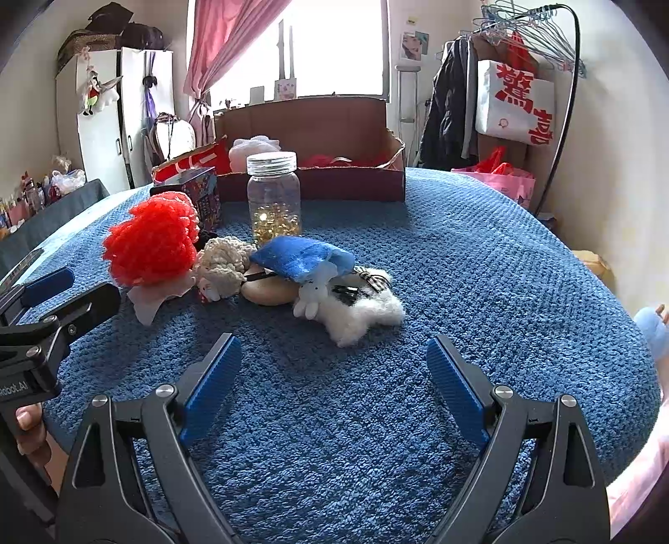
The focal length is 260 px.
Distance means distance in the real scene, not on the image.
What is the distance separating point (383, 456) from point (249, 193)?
0.648ft

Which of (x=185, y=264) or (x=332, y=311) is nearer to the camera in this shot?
(x=332, y=311)

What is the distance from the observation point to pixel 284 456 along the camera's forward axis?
0.079 meters

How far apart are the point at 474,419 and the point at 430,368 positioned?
0.135ft

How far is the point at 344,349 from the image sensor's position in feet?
0.416

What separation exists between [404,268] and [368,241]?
0.156 feet

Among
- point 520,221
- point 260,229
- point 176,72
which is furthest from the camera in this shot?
point 176,72

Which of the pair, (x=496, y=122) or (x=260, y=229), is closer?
(x=260, y=229)

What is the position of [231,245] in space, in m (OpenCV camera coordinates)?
(-0.065, -0.014, 0.156)

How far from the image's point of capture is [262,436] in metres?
0.086

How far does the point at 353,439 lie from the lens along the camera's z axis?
86 millimetres

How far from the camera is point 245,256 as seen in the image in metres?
0.178

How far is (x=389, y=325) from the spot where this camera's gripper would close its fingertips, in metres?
0.032

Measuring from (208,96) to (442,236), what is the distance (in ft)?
8.026

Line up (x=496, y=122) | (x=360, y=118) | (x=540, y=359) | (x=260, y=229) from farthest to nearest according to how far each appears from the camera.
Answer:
(x=496, y=122)
(x=360, y=118)
(x=260, y=229)
(x=540, y=359)

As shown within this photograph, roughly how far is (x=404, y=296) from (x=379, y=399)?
0.075 meters

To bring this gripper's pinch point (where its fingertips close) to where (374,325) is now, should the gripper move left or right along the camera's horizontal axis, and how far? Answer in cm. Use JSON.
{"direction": "right", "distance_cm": 2.2}

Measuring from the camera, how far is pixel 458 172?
83.6 centimetres

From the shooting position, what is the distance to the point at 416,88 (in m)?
1.452

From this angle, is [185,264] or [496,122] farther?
[496,122]

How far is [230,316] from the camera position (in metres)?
0.147

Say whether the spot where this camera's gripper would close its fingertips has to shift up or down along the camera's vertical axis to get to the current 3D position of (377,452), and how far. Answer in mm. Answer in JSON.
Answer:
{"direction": "down", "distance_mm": 35}

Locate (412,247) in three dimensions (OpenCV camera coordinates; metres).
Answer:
(0.068, -0.016, 0.212)

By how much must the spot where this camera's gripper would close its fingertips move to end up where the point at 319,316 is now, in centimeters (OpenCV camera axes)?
(-0.8, -1.0, 0.8)

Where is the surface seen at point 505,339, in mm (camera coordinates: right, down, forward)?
(101, 42, 122)

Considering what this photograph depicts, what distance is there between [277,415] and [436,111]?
1.252 metres

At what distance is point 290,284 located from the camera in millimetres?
151
